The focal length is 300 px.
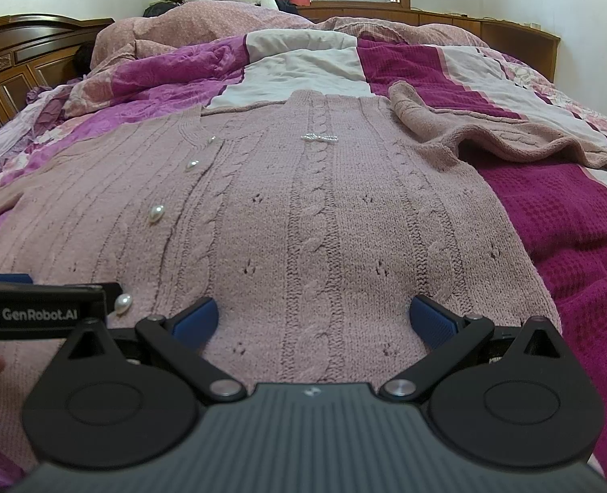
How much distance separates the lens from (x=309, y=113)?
1.102 ft

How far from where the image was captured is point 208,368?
65 millimetres

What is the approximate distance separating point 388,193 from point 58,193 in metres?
0.33

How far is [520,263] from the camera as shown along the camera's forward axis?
12.9 cm

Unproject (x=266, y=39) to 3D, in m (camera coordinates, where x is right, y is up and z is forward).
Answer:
(-0.097, 0.517, 0.614)

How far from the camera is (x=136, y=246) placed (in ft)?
0.57

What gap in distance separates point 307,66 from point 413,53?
0.771 feet

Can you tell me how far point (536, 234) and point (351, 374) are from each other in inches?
5.72

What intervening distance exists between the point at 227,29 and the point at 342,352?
1213mm

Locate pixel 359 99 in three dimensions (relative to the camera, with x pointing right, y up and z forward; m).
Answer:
(0.075, 0.198, 0.365)

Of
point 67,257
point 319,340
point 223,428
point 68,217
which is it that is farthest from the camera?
point 68,217

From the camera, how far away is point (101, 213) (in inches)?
8.12

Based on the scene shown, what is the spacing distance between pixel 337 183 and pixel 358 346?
115mm

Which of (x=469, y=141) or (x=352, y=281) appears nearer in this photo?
(x=352, y=281)

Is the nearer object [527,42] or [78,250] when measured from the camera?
[78,250]

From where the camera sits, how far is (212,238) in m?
0.17

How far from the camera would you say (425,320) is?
0.375ft

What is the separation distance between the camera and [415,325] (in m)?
0.12

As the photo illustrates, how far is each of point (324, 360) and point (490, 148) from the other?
0.23 m

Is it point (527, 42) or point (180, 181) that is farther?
point (527, 42)

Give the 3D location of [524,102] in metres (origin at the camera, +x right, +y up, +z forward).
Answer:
(0.381, 0.243, 0.365)

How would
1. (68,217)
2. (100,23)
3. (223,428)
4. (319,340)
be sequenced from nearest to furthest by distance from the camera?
(223,428)
(319,340)
(68,217)
(100,23)

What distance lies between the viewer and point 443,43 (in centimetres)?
73.1
